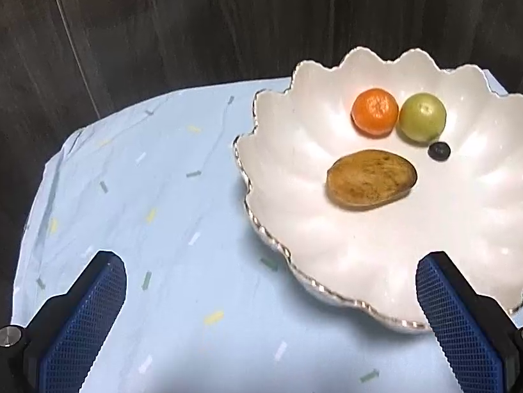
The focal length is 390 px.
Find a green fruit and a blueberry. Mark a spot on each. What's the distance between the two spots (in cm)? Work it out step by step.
Green fruit: at (421, 117), depth ≈ 35.0 cm
Blueberry: at (439, 151), depth ≈ 35.4 cm
Gap across the image ≈ 3.8 cm
Depth gap = 35.4 − 35.0 = 0.4 cm
Distance = √(gap across the image² + depth gap²) = √(3.8² + 0.4²) = 3.8 cm
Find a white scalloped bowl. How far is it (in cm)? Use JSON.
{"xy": [500, 225], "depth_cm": 29.6}
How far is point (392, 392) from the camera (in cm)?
22.0
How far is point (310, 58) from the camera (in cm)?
71.9
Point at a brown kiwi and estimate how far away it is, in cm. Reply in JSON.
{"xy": [370, 188], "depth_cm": 30.5}
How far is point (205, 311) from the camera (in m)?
0.272
